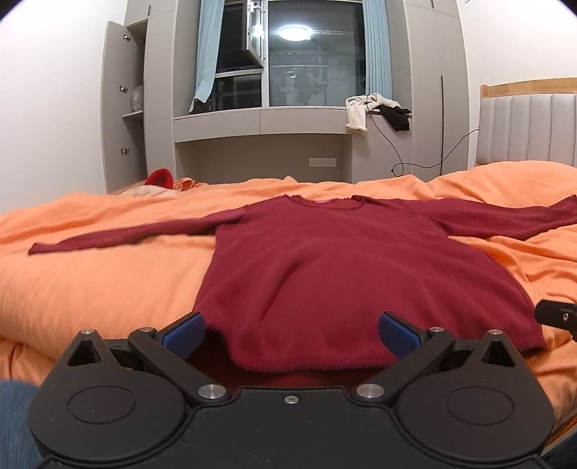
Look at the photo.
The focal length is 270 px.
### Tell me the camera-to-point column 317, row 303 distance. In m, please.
0.24

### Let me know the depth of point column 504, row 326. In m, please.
0.19

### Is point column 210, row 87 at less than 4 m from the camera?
yep

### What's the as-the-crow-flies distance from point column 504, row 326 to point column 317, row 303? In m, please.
0.19

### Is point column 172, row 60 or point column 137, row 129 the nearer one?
point column 172, row 60

